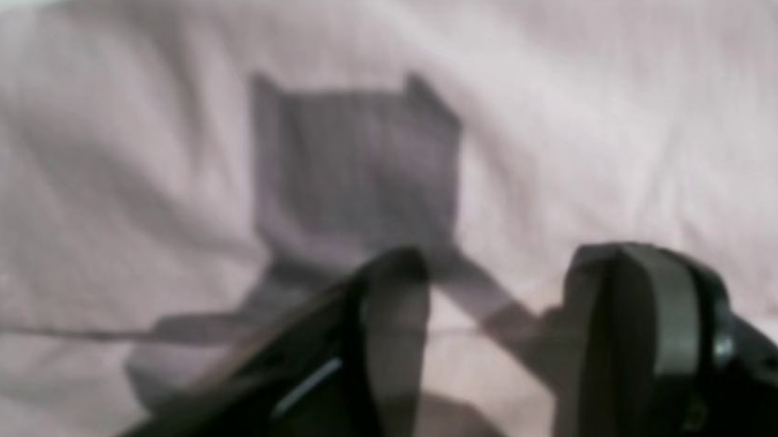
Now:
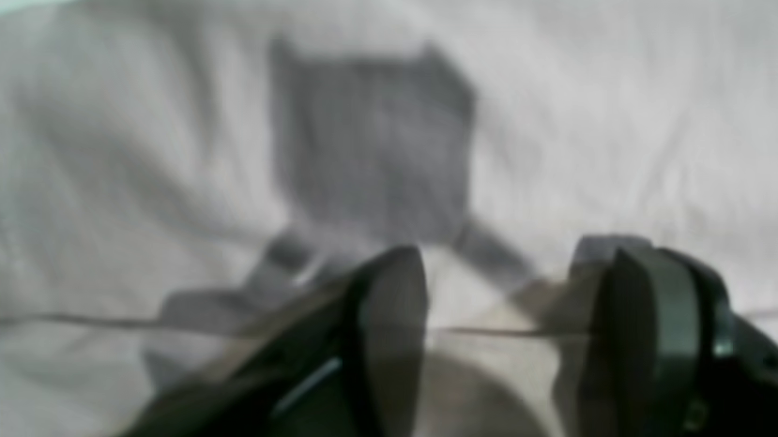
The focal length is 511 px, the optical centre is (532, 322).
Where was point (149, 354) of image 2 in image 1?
moved
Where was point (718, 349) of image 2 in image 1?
on the gripper
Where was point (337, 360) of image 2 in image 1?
on the gripper
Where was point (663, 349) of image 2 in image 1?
on the gripper
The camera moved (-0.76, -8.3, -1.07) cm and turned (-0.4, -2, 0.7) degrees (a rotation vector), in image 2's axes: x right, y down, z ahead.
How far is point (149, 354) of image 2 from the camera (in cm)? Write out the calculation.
Match in image 1: it moved, so can't triangulate
Estimated depth ≈ 11.1 cm
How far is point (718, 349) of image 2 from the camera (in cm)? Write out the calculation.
Match in image 1: it moves with the camera, so can't triangulate
Estimated depth ≈ 8.1 cm
